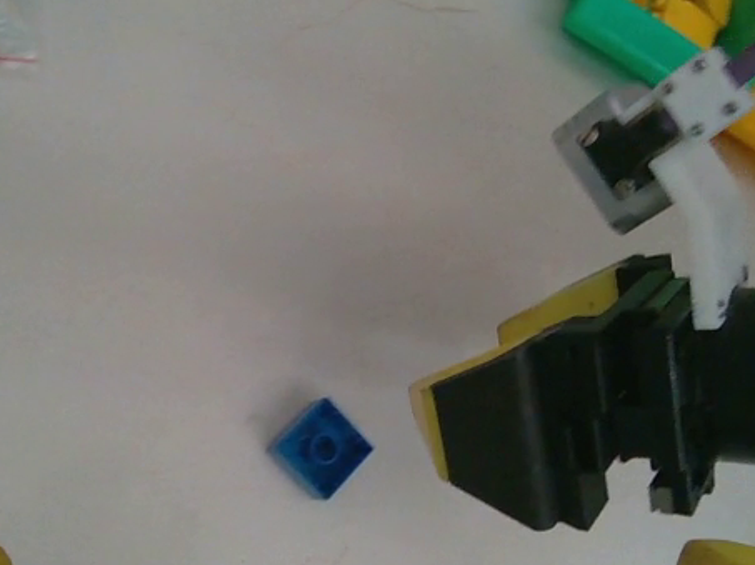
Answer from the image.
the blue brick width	34 mm
